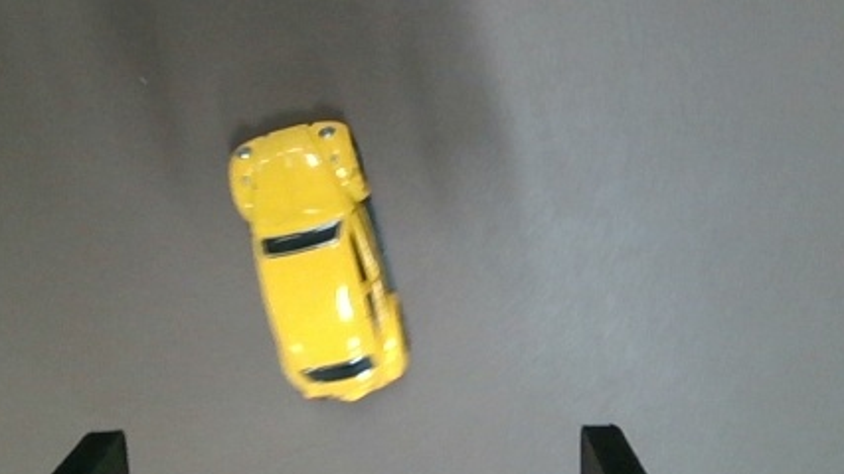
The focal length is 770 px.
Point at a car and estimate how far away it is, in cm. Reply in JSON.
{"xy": [295, 180], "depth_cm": 26.2}
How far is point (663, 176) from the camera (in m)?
0.28
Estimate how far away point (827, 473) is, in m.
0.29
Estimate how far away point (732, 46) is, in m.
0.27
